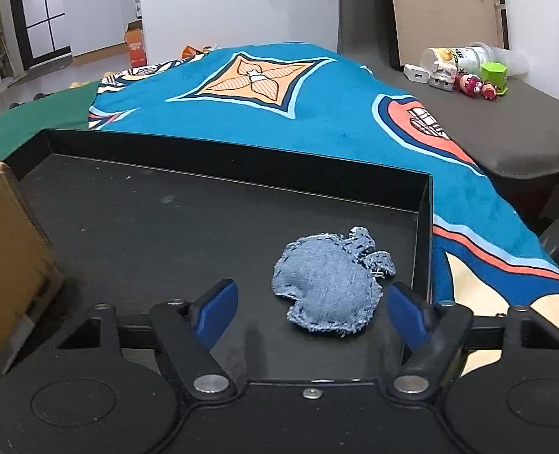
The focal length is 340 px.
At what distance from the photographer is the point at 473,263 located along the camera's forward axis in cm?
18.0

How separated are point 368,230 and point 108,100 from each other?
0.401 metres

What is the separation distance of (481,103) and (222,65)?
0.409 m

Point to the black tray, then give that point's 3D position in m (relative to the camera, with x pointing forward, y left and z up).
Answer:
(221, 168), at (0.248, 0.044, 0.043)

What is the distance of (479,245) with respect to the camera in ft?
0.620

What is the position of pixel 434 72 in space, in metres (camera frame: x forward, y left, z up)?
(0.460, -0.244, 0.246)

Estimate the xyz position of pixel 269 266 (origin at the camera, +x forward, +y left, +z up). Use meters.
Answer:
(0.196, 0.006, -0.023)

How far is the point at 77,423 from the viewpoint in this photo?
0.043 metres

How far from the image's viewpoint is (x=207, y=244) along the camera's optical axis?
0.693ft

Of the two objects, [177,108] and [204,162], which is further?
[177,108]

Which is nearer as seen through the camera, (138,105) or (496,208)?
(496,208)

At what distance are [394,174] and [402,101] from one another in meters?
0.205

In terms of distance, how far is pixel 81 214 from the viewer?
241 millimetres

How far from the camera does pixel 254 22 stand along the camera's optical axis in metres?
1.256

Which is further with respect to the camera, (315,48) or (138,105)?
(315,48)

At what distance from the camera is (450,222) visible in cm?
20.5

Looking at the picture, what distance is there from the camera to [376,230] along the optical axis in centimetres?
20.7

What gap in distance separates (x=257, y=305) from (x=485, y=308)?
12.7cm
